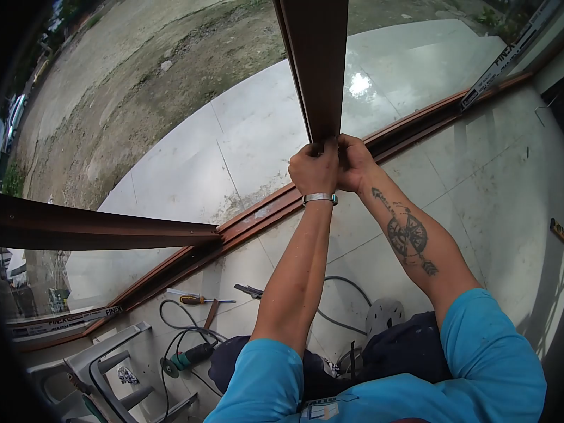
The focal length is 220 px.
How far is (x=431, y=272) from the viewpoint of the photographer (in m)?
0.247

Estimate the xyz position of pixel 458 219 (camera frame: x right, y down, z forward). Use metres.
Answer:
(0.558, 0.030, 0.527)

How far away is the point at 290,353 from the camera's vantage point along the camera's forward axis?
22.9 centimetres

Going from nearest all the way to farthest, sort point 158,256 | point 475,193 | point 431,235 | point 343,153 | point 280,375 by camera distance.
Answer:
1. point 280,375
2. point 431,235
3. point 343,153
4. point 475,193
5. point 158,256

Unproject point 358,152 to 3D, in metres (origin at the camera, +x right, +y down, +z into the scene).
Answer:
(0.128, -0.100, 0.342)

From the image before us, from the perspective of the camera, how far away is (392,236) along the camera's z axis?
0.978 feet

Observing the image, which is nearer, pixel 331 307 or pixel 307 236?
pixel 307 236

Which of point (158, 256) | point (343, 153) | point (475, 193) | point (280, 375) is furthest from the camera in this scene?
point (158, 256)

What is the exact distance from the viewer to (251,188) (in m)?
0.678

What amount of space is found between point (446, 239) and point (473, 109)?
71.1cm

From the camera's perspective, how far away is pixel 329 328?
59.6cm

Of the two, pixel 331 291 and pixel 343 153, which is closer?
pixel 343 153

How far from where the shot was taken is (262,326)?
0.267 meters

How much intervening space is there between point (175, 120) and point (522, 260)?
6.308ft

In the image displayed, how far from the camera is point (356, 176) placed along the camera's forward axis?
35.0 centimetres

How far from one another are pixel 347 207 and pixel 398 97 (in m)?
0.438

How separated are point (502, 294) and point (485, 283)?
14.6 centimetres

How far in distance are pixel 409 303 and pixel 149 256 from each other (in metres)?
0.954

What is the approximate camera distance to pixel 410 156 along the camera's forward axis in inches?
22.76

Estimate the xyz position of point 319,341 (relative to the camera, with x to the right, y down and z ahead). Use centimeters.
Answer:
(10.1, 41.2, 59.4)

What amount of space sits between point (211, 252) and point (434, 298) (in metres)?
0.621

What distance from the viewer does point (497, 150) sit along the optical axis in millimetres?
489
